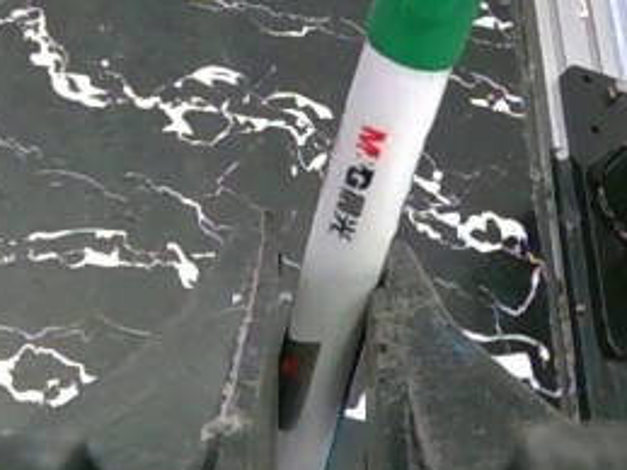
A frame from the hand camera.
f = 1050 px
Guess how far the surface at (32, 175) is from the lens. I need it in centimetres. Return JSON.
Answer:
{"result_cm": 47.4}
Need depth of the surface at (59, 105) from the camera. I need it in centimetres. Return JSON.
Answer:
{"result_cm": 49.6}
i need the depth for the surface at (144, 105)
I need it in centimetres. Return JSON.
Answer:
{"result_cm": 51.5}
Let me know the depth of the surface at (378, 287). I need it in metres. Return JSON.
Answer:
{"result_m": 0.116}
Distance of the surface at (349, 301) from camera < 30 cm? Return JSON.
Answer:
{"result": true}
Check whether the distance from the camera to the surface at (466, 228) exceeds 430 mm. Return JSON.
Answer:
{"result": true}
